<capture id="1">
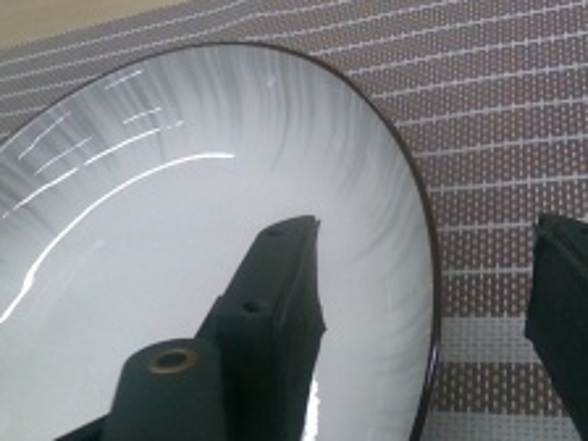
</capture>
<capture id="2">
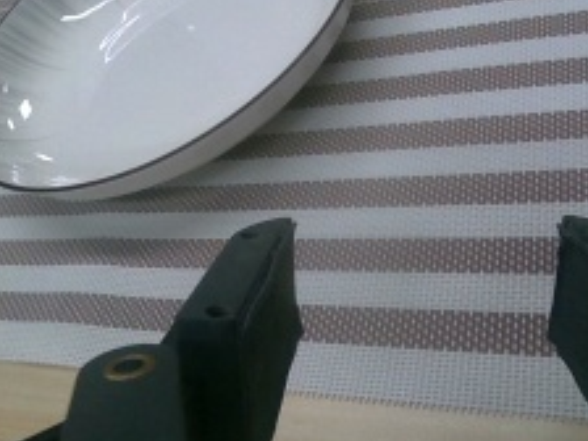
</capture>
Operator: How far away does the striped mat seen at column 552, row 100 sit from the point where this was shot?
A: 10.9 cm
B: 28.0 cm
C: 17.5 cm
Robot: C
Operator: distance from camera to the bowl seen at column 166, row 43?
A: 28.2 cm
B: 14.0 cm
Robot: A
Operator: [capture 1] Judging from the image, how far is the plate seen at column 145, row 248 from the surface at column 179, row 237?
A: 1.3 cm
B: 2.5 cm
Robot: A
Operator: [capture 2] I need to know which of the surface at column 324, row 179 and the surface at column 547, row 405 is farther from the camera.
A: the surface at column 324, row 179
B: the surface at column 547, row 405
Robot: A
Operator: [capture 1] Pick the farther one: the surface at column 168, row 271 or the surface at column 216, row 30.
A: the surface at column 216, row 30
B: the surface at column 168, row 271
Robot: A
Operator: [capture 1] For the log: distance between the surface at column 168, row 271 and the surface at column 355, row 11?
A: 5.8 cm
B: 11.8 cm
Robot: B
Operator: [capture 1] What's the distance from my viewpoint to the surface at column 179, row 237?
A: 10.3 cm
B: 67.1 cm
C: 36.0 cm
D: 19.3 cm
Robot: D
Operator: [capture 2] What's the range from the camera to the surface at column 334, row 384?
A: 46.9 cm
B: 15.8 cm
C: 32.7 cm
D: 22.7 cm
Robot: B
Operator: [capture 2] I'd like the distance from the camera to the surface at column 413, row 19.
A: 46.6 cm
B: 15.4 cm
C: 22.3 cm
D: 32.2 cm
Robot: C
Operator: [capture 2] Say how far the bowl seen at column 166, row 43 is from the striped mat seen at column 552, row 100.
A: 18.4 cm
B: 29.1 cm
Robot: A
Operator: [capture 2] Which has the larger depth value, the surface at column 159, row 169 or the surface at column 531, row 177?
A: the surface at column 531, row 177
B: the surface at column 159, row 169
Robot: B
